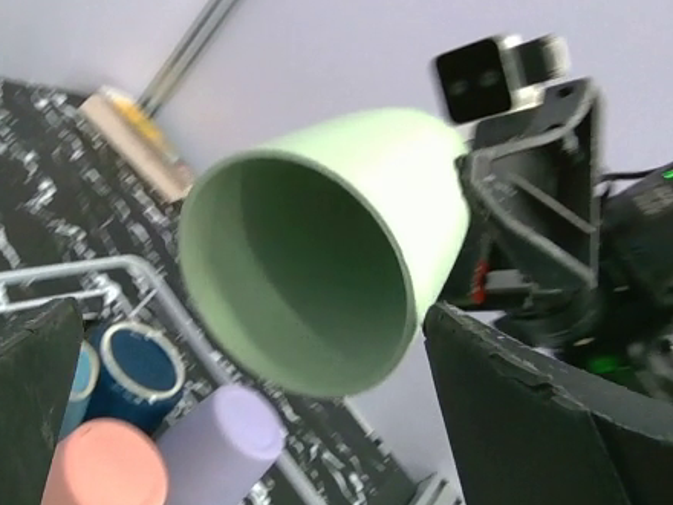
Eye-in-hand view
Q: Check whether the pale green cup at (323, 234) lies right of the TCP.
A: Yes.
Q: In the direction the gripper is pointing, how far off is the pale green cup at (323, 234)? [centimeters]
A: 6.2 cm.
